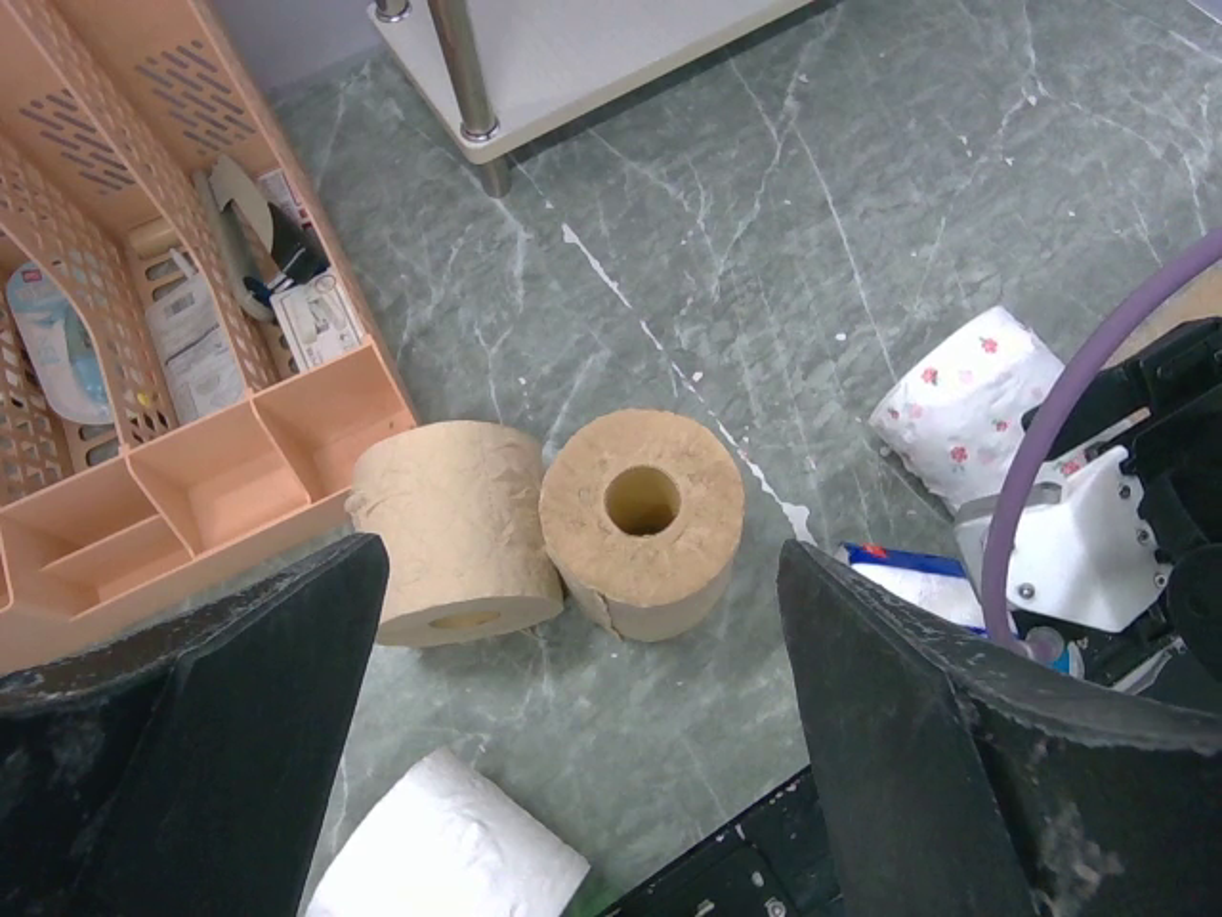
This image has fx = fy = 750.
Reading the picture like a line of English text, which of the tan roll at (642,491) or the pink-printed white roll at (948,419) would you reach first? the tan roll
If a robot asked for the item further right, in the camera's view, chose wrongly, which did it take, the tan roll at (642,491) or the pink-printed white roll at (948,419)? the tan roll
